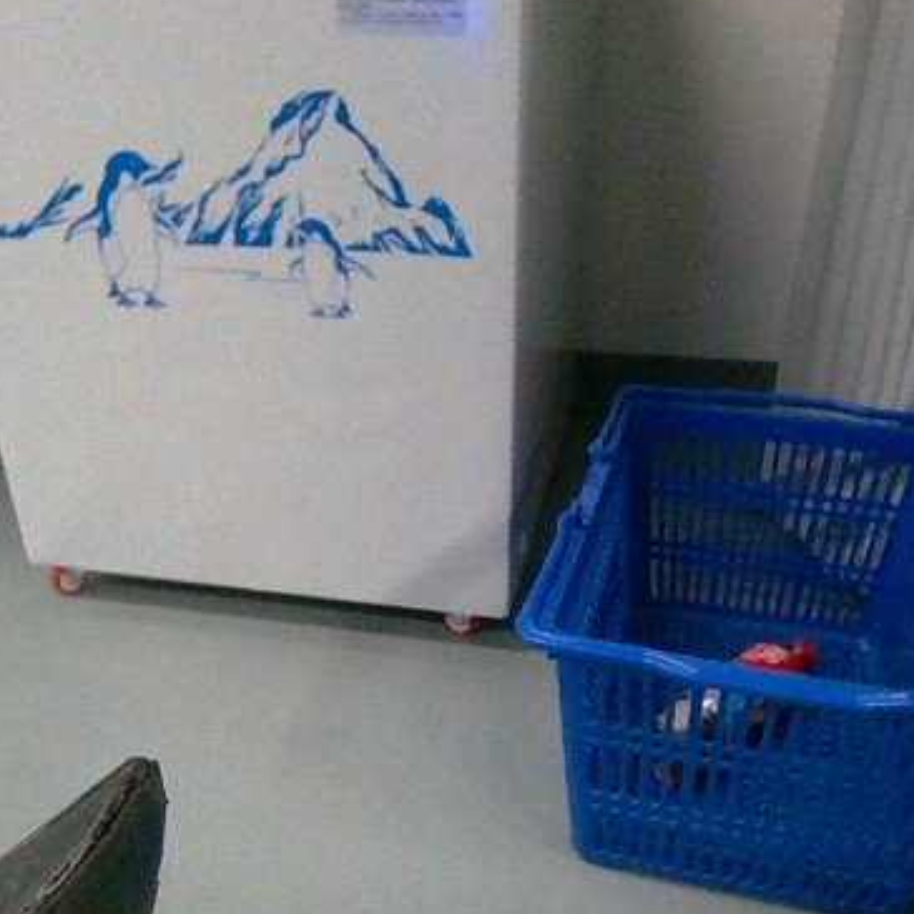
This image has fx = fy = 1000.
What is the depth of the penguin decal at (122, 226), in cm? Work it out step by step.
True size ≈ 12.9 cm
Edge pixels: (111, 297), (135, 153)
Size in pixels = sqrt((135 - 111)^2 + (297 - 153)^2) = 146 px
Depth = focal length * true size / size in pixels = 1000 * 12.9 / 146 = 88.4 cm
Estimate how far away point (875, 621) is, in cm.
102.3
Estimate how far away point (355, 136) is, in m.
0.77
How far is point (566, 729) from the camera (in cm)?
72.8
